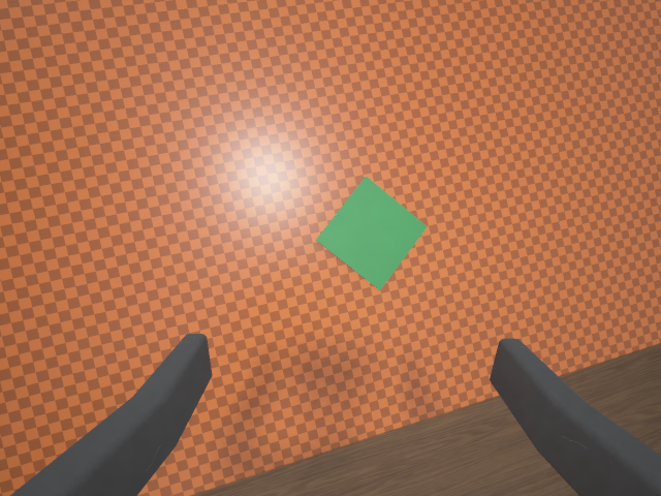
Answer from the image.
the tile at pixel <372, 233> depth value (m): 0.273
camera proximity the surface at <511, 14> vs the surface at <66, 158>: surface at <66, 158>
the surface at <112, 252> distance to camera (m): 0.247
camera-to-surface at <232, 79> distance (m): 0.262
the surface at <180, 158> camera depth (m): 0.255
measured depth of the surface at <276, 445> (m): 0.262
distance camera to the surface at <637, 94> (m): 0.317
